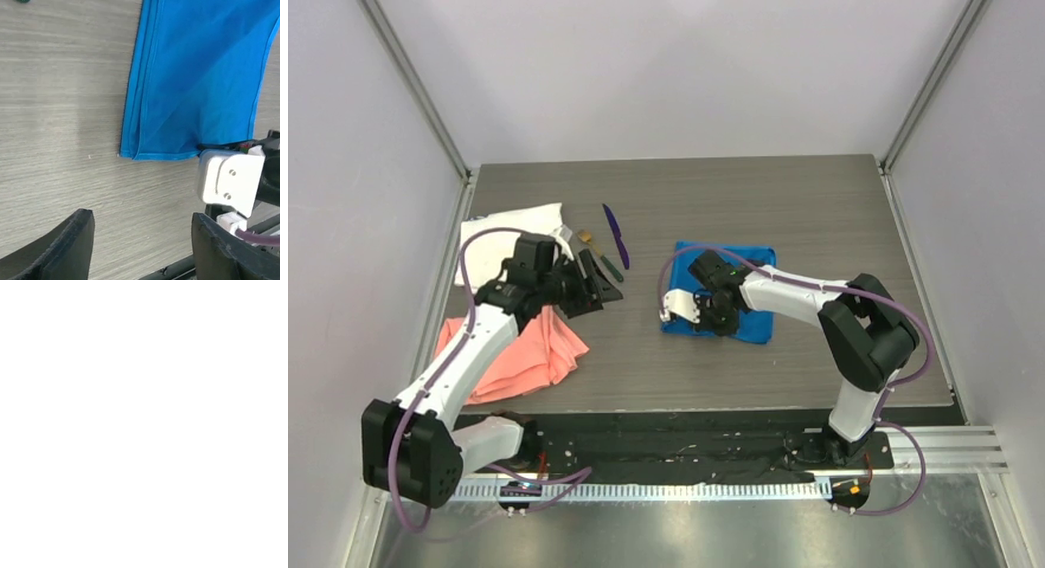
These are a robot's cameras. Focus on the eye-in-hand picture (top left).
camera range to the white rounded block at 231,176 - 23.6 centimetres.
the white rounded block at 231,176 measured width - 4.8 centimetres.
